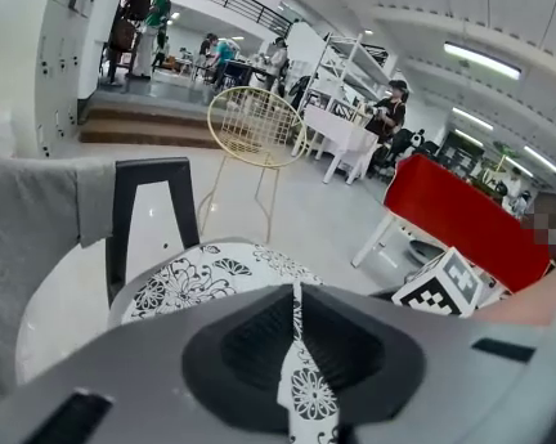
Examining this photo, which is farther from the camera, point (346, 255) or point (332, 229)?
point (332, 229)

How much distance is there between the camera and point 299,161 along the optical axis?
2.493m

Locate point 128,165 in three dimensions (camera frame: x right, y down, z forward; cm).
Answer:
(-20.4, -6.9, 22.4)

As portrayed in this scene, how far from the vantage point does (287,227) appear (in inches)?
51.24

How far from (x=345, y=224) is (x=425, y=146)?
251.9 centimetres

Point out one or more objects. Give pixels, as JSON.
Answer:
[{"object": "cushion", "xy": [301, 394]}]

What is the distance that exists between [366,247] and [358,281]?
209 mm

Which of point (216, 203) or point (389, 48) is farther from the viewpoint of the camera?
point (389, 48)

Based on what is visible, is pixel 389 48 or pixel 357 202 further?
pixel 389 48

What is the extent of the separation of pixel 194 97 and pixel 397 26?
11.936ft

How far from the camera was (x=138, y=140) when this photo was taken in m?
1.424

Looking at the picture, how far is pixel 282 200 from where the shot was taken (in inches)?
61.07

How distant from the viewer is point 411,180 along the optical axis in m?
0.777

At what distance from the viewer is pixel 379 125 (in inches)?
78.50

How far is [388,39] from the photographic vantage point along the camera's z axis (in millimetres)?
2332

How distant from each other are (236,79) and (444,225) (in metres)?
4.247

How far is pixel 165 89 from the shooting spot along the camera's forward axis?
87.84 inches

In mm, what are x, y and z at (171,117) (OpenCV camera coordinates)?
(-1108, -1015, 1689)
